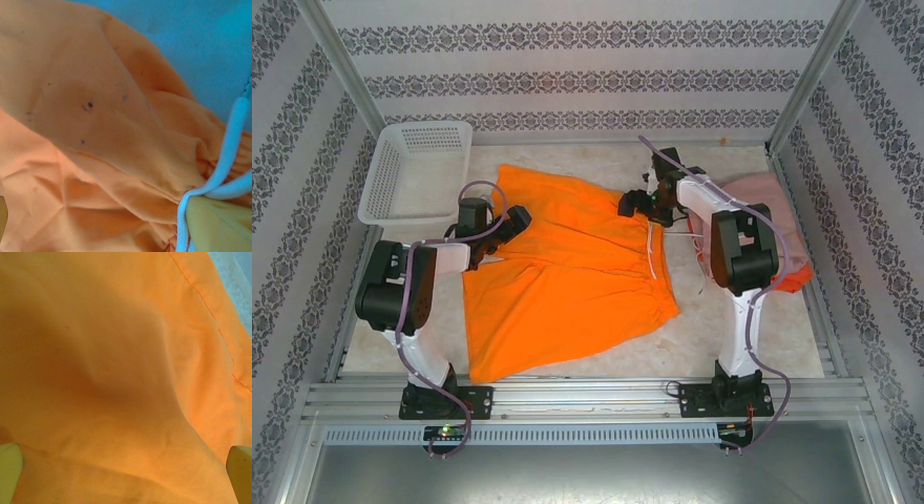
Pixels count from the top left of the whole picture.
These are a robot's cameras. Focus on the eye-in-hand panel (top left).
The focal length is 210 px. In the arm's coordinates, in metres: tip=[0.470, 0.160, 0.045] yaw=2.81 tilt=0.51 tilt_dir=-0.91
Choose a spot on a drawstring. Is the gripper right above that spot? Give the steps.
Drawstring: at (227, 152)
Going straight down, the gripper lands at: (109, 190)
Gap right in the image ≈ 0.051 m
Gap up in the image ≈ 0.026 m
Image right, in the arm's axes = (cos(yaw), sin(yaw)) = (cos(2.81), sin(2.81)) = (-0.946, 0.326)
Image up, in the arm's axes = (-sin(yaw), cos(yaw)) = (-0.326, -0.946)
Move = gap right × image right + gap up × image up = 0.051 × (-0.946, 0.326) + 0.026 × (-0.326, -0.946) = (-0.057, -0.008) m
New position = tip + move = (0.470, 0.160) + (-0.057, -0.008) = (0.413, 0.152) m
Length of the move = √((-0.057)² + (-0.008)²) = 0.058 m
Lined up (within 0.02 m)? 0.058 ≥ 0.02, so no
